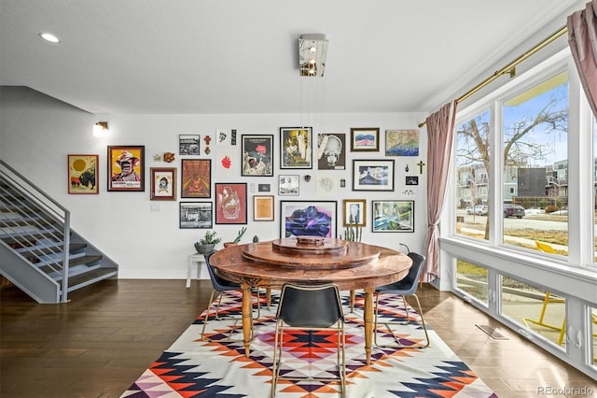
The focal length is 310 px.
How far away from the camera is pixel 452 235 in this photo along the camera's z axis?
4.46 metres

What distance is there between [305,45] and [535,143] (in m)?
2.32

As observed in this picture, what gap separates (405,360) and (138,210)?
4.41 meters

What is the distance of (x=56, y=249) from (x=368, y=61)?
521 centimetres

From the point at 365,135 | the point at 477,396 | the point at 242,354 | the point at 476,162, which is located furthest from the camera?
the point at 365,135

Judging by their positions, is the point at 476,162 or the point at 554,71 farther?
the point at 476,162

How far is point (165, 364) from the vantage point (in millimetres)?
2383

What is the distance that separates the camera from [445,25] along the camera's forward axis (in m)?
2.50

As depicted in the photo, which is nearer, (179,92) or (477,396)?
(477,396)

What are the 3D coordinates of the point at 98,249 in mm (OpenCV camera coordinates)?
(-3210, 816, 4973)

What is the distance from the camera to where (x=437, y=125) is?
13.8ft

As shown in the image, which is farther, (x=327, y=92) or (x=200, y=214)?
(x=200, y=214)

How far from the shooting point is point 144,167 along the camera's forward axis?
4988 mm

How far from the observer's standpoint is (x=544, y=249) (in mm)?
2777

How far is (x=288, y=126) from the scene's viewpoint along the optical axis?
495 cm

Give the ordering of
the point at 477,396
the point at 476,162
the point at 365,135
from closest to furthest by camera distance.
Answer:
the point at 477,396 < the point at 476,162 < the point at 365,135

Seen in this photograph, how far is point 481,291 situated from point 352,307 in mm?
1585

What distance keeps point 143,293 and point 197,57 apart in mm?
3123

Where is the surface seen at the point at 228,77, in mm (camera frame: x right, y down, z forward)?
(-802, -1386, 3529)

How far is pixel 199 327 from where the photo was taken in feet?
10.1

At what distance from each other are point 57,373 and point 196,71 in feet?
9.73

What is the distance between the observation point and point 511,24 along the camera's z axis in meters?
2.50

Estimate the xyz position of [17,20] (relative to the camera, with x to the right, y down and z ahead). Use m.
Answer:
(-2.20, -1.40, 2.43)
